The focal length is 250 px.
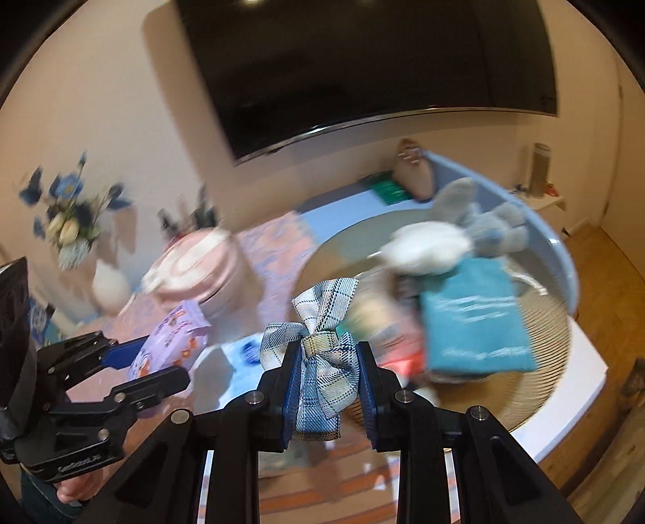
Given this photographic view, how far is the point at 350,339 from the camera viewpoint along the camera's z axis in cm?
11.4

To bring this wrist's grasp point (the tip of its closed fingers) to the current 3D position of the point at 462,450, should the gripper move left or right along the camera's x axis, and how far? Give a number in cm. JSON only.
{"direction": "right", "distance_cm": 4.4}

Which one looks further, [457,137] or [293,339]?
[457,137]

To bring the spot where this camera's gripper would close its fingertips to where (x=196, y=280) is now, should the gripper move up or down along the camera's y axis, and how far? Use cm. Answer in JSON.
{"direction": "up", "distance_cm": 4.1}

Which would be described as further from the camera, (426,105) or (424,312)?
(426,105)

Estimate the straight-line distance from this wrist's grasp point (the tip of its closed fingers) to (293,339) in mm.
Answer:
20

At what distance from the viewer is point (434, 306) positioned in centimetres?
18.5

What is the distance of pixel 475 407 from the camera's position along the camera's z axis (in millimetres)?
68

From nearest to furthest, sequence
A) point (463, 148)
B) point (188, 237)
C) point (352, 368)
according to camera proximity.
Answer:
point (352, 368)
point (188, 237)
point (463, 148)

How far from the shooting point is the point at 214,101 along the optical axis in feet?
0.862

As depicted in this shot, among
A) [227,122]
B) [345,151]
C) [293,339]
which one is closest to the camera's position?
[293,339]

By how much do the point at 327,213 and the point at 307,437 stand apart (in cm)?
42.6

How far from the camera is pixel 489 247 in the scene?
0.210 meters

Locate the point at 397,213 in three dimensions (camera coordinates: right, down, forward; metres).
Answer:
(0.092, -0.091, 0.297)

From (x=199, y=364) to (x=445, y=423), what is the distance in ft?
0.761

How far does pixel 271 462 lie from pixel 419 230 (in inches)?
8.96

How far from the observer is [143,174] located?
1.195ft

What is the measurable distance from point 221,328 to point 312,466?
15.2 cm

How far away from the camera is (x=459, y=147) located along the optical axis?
20.75 inches

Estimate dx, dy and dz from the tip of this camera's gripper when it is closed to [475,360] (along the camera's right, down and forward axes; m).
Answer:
(0.101, 0.014, 0.011)

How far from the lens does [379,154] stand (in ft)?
1.638

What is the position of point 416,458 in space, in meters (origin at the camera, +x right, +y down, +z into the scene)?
(0.024, 0.046, 0.051)

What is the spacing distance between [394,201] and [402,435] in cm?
44.0

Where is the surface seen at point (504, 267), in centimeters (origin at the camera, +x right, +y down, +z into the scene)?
(18.7, -2.0, 21.0)

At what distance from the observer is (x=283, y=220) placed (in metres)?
0.463

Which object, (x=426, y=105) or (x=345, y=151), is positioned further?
(x=345, y=151)

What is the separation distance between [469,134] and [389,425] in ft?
2.399
